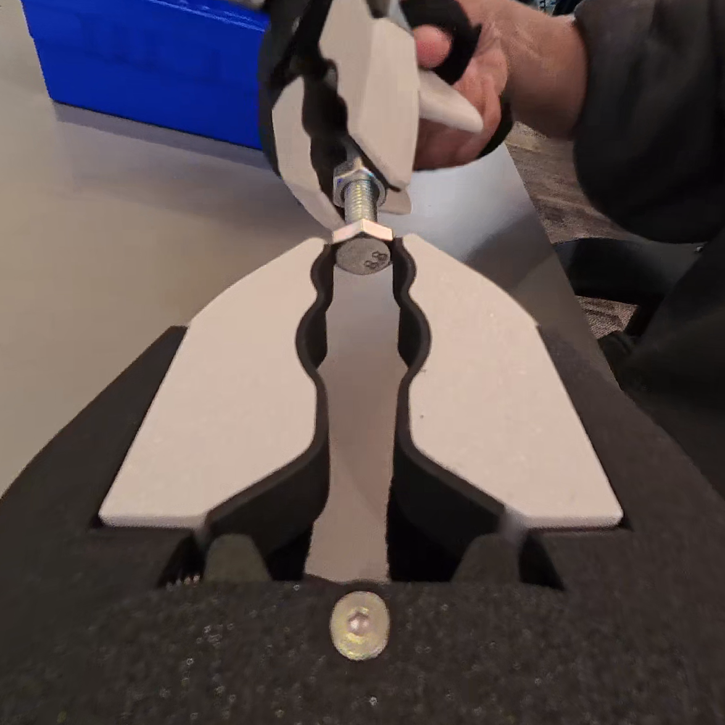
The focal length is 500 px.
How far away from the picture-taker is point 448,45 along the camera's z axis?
0.552 feet

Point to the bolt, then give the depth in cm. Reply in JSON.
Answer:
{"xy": [361, 208], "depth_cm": 13.9}

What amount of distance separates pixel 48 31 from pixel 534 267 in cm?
42.1

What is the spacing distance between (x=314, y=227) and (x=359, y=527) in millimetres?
221

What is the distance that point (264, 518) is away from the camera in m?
0.072

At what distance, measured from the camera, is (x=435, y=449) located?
74mm

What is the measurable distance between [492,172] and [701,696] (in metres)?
0.524

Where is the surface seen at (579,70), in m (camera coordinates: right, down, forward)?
(0.154, -0.208, 0.321)

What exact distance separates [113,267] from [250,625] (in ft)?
0.946

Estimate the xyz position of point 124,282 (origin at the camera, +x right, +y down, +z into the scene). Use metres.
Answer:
(-0.140, -0.050, 0.288)

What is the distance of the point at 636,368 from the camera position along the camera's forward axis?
0.391 m

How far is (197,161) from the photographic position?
0.384 m

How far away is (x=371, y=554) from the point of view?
0.230 meters

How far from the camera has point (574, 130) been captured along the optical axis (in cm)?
35.4

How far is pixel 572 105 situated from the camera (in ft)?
1.094

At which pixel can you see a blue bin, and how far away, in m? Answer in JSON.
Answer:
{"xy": [135, 46], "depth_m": 0.344}
